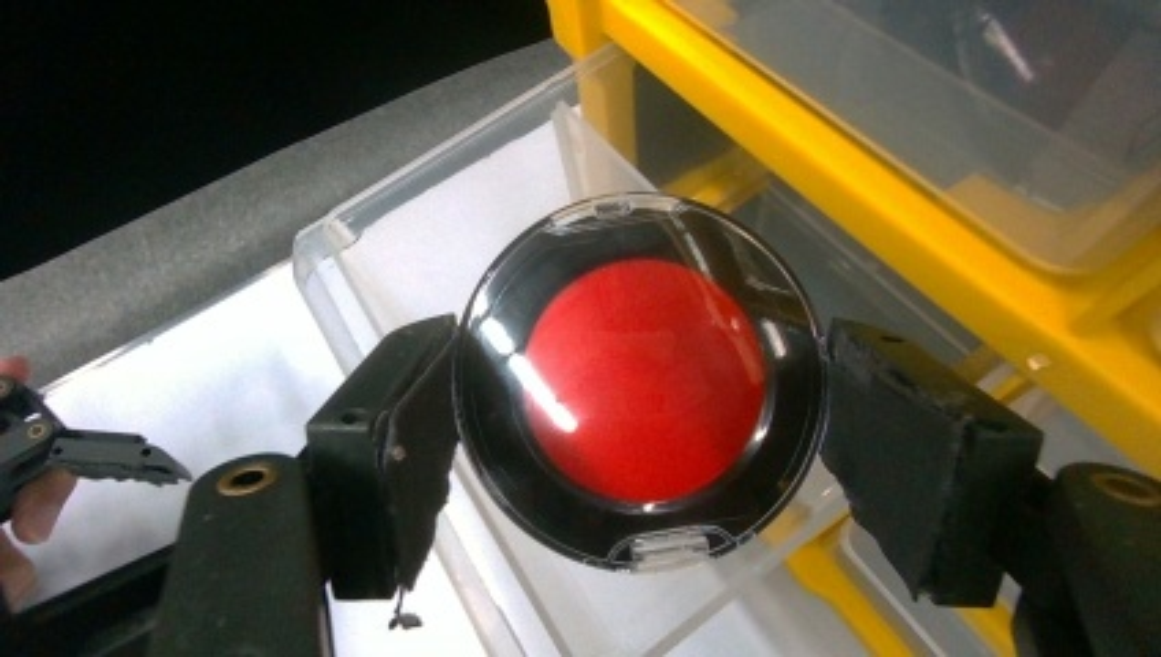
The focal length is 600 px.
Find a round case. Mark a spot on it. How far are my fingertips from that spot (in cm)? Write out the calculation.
Where the fingertips would meet: at (626, 362), depth ≈ 11.2 cm
Round case: at (639, 379), depth ≈ 8.4 cm
Forward = object depth - fingertip depth = 8.4 - 11.2 = -2.8 cm
Right of the fingertips ≈ 0.0 cm
Down from the fingertips ≈ 0.1 cm
Total distance = sqrt(forward^2 + right^2 + down^2) = sqrt((-2.8)^2 + 0.0^2 + 0.1^2) = 2.8 cm
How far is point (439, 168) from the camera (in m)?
0.157
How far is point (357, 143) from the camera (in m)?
1.277
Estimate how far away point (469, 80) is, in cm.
131.6
